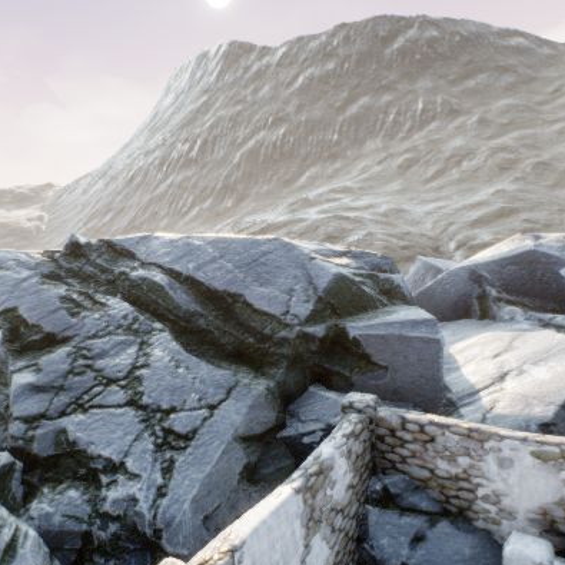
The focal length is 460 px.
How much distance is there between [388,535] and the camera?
30.8ft

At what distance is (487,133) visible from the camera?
213 ft

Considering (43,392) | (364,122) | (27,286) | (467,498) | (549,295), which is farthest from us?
(364,122)

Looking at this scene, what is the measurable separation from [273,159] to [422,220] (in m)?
42.0

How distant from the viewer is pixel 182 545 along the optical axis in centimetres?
823

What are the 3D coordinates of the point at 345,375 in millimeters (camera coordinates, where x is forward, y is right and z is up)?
(12374, 1601, -2485)

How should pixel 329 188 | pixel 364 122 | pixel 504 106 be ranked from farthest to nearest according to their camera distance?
1. pixel 364 122
2. pixel 504 106
3. pixel 329 188

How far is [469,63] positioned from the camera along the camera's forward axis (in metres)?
82.0

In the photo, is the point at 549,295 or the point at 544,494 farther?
the point at 549,295

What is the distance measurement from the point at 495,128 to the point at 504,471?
216ft

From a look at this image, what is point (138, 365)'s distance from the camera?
1111cm

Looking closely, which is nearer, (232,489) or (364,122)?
(232,489)

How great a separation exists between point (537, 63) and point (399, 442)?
89770 mm

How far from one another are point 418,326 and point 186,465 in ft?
22.7

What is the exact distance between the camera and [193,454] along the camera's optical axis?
927 cm

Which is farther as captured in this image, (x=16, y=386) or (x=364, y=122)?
(x=364, y=122)

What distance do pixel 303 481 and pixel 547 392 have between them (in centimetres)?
687

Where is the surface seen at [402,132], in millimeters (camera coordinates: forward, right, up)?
(74529, 18059, 23108)

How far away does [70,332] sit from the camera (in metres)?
12.0

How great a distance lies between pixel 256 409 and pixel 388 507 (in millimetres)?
3389

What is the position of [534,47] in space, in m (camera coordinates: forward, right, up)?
(85.46, 42.16, 39.82)

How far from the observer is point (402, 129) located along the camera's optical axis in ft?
246

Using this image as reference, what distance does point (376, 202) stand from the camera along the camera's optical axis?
5189cm
